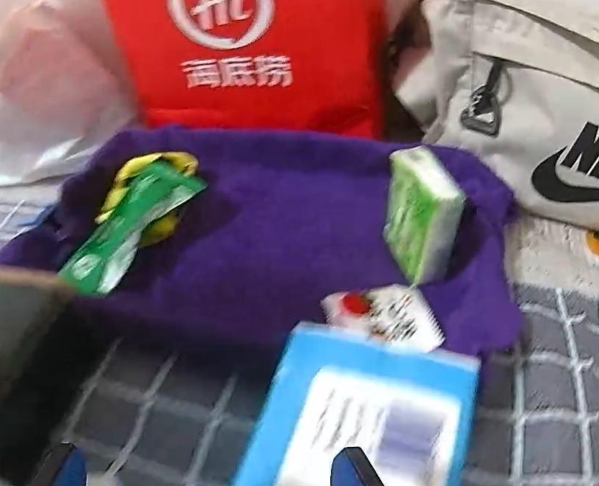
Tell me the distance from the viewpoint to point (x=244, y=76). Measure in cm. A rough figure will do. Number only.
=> 37
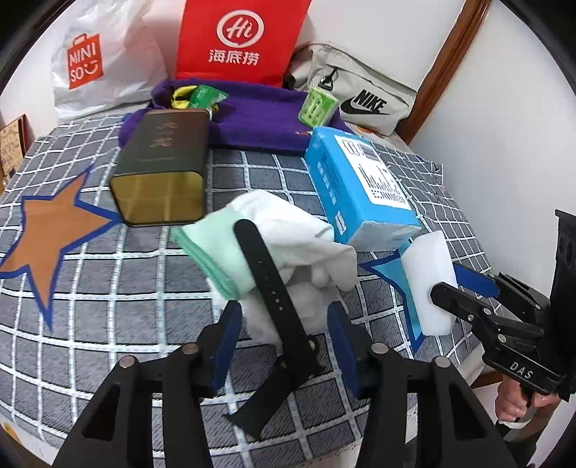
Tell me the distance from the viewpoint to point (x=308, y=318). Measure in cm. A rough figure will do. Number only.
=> 17
